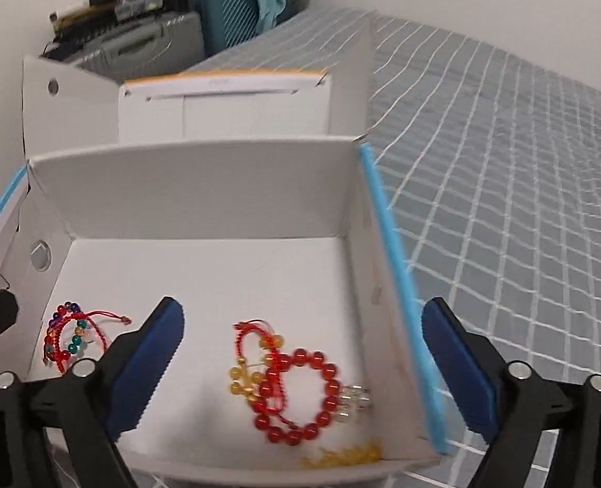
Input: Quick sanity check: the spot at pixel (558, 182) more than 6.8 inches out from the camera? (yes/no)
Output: Yes
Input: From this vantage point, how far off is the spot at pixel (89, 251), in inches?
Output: Approx. 12.3 inches
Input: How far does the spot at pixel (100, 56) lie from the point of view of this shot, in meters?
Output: Approx. 0.527 meters
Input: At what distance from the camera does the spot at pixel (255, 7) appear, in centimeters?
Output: Approx. 80.1 centimeters
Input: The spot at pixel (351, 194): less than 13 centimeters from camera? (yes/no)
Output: No
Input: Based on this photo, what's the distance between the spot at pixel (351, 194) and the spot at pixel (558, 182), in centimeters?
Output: Approx. 43.4 centimeters
